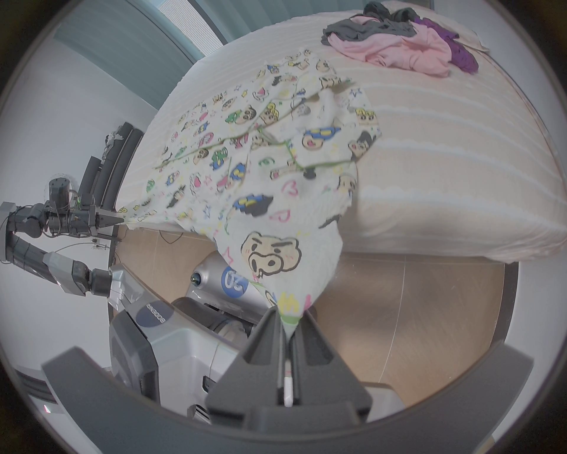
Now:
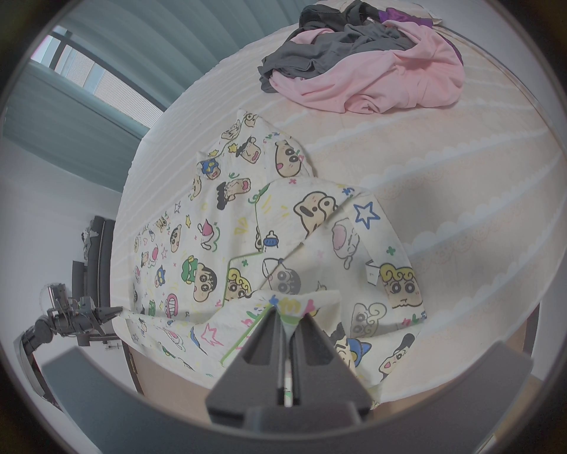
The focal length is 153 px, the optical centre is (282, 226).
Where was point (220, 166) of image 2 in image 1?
[280, 70]
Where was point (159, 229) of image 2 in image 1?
[213, 102]
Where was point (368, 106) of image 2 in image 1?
[379, 60]
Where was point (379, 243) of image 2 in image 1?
[359, 102]
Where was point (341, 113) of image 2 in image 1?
[363, 61]
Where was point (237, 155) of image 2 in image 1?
[293, 66]
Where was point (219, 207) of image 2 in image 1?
[273, 84]
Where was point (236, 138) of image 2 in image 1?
[295, 60]
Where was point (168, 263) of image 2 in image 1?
[216, 117]
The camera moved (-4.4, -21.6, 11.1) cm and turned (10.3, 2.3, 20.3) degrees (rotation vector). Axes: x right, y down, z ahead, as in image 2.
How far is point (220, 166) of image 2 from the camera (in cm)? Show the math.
In image 1: (280, 70)
Lens distortion: too large to triangulate
Depth by eye ~ 23.9 cm
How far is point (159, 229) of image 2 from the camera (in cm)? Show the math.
In image 1: (213, 102)
Lens distortion: too large to triangulate
Depth by eye ~ 29.9 cm
